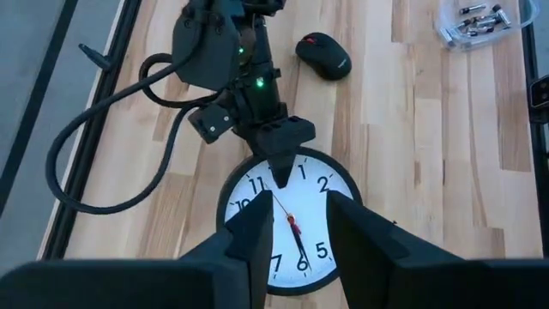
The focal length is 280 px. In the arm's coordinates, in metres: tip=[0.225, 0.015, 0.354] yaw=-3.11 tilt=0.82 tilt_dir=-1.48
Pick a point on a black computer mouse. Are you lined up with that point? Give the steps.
Black computer mouse: pixel (319, 51)
Going straight down, the gripper lands at: (301, 271)
Gap right in the image ≈ 0.046 m
Gap up in the image ≈ 0.348 m
Image right, in the arm's axes = (cos(yaw), sin(yaw)) = (cos(-3.11), sin(-3.11)) = (-1.000, -0.032)
Image up, in the arm's axes = (-sin(yaw), cos(yaw)) = (0.032, -1.000)
Move = gap right * image right + gap up * image up = 0.046 * (-1.000, -0.032) + 0.348 * (0.032, -1.000) = (-0.035, -0.349) m
Target = tip + move = (0.225, 0.015) + (-0.035, -0.349) = (0.190, -0.334) m
Length of the move = sqrt((-0.035)^2 + (-0.349)^2) = 0.351 m
Lined up (within 0.02 m)? 0.351 >= 0.02, so no
